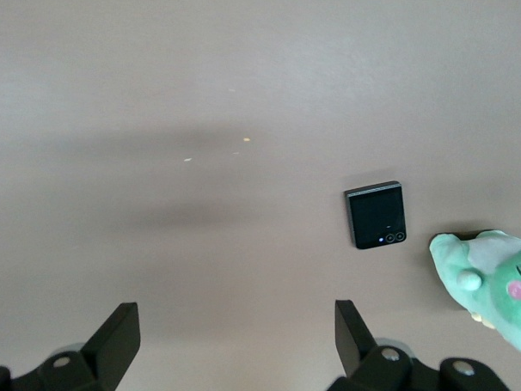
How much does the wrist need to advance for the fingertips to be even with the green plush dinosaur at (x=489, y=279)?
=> Approximately 18.6 centimetres.
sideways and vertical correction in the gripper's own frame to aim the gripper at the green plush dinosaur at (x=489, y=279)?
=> Right 26.3 centimetres, then down 6.4 centimetres.
